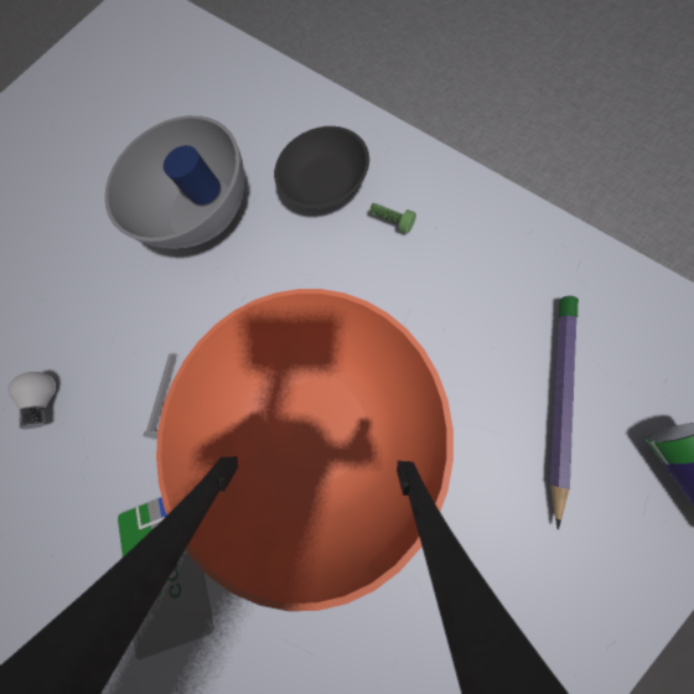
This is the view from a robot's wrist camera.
### Checking: how far is the card @ (179, 597) from my camera right now?
19.1cm

### Distance, the card @ (179, 597) to point (172, 229)?
27.0cm

### If you measured from the camera, how much farther would the bolt @ (394, 217) be than the pencil @ (563, 405)?
4.6cm

### What's the z-distance of the hex key @ (160, 397) from the camera?
22.2cm

### Camera-to-cylinder @ (191, 175) range?
23.1cm

### Next: point (490, 70) or the bowl @ (305, 446), which is closer to the camera?
The bowl @ (305, 446)

### Next: point (469, 390) or point (296, 63), which is closer to the camera?
Point (469, 390)

